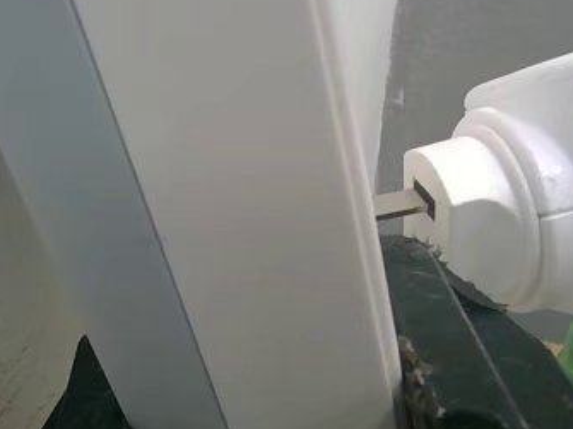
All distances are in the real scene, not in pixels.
The direct distance between pixel <484, 298> and pixel <409, 323> works out to 1.1 cm.
The camera sees pixel <295, 111> at a depth of 5.5 cm.
Along the camera's viewing axis, pixel <194, 52> is 5.3 cm out.
The segment joining pixel <223, 62> and pixel <295, 111> has a length of 0.7 cm.
The straight-line distance between pixel <406, 412> and pixel <262, 137> is 3.0 cm.
Pixel <262, 137> appears at a camera distance of 5.5 cm.
Along the camera's viewing axis, pixel <223, 62> is 5.4 cm out.
